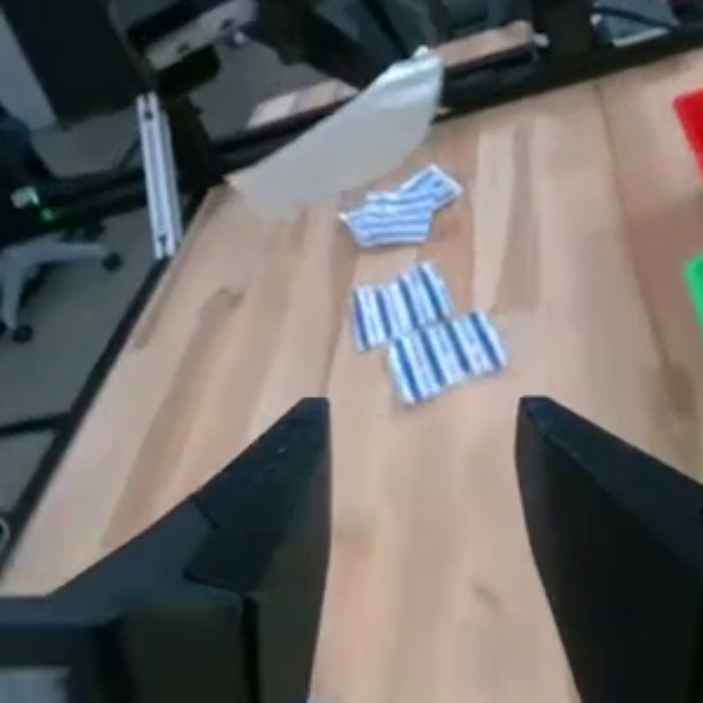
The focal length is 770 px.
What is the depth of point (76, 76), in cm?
384.5
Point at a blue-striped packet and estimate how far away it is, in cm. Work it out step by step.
Pixel: (447, 356)
Edges: (393, 376), (499, 337)
Span in the image = sqrt((499 - 393)**2 + (376 - 337)**2) = 113 px
Real span ~ 6.4 cm
Depth = focal length * real span / span in the image = 770 * 6.4 / 113 = 43.6 cm
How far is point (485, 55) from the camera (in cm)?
70.4
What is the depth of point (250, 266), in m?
0.609
